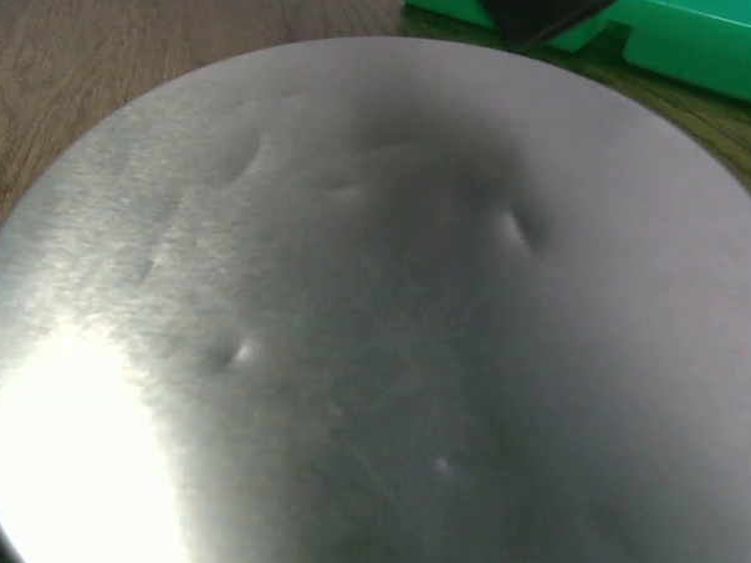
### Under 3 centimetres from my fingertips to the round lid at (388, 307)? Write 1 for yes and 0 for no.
0

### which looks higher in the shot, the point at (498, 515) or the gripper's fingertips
In the shot, the gripper's fingertips appear higher than the point at (498, 515).

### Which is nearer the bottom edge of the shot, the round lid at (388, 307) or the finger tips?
The finger tips are closer to the bottom edge than the round lid at (388, 307).

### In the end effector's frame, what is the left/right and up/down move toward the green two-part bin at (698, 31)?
Move 11.0 centimetres to the right and 7.8 centimetres up.

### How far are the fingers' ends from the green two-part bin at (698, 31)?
It measures 17.7 centimetres.

